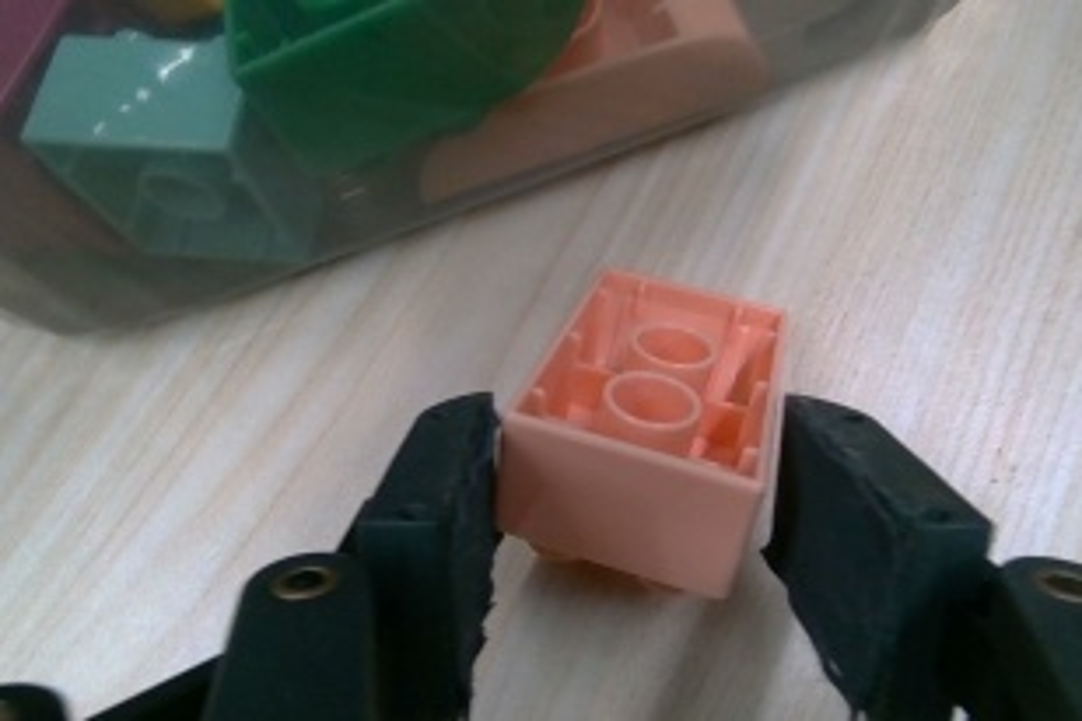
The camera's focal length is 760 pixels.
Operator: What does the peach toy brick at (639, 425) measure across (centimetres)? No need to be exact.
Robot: 3 cm, roughly.
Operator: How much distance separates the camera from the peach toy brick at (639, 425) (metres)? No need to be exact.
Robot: 0.09 m.
